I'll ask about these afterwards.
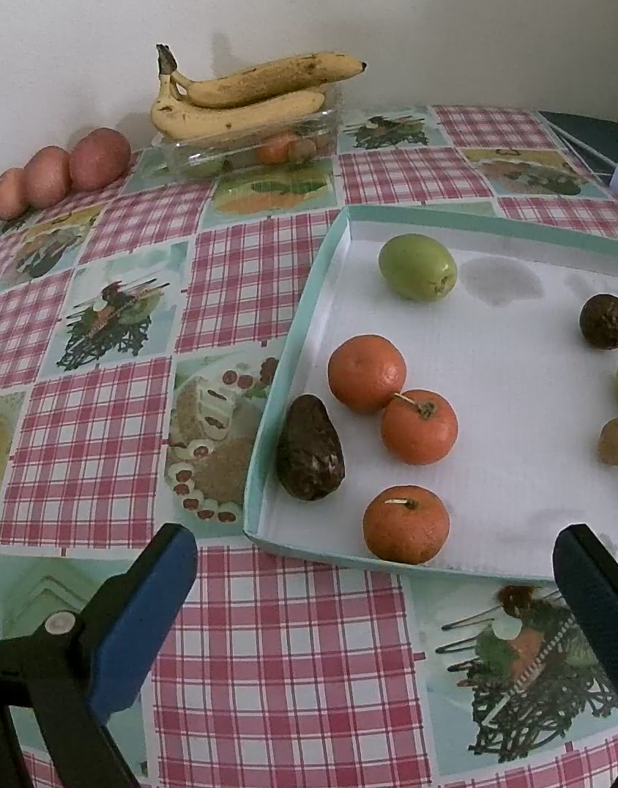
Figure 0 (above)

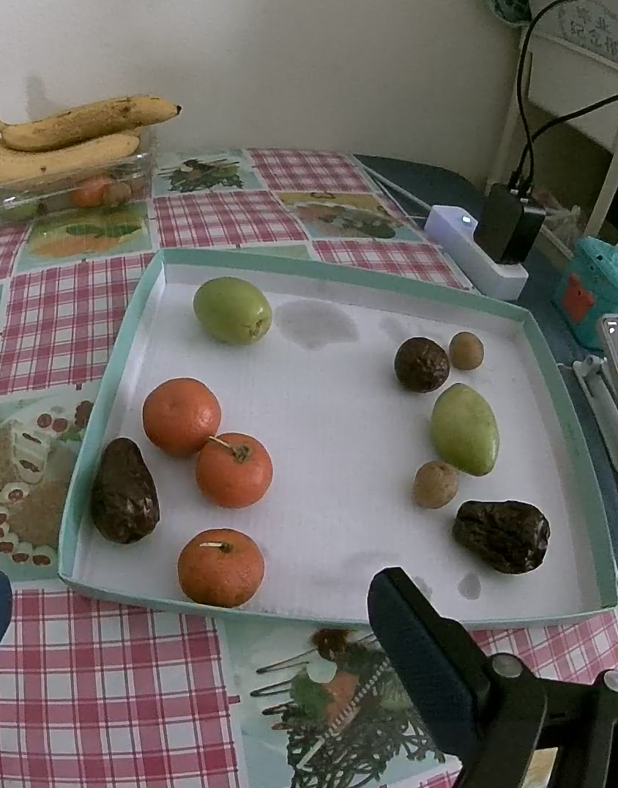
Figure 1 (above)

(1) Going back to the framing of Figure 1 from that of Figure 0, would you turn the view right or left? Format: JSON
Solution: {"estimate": "right"}
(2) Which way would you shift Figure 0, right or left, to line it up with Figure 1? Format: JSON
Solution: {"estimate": "left"}
